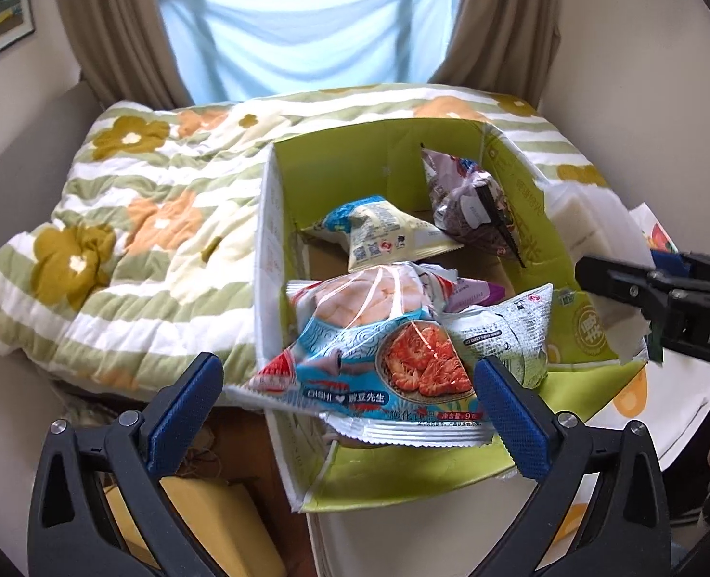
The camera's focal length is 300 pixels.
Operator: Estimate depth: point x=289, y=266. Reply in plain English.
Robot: Its depth is about 26cm.
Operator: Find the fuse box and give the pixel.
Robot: I don't see any fuse box in this image.
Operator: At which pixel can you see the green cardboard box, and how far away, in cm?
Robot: x=398, y=151, 31cm
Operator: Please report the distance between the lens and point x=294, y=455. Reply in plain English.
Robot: Roughly 14cm from the viewpoint.
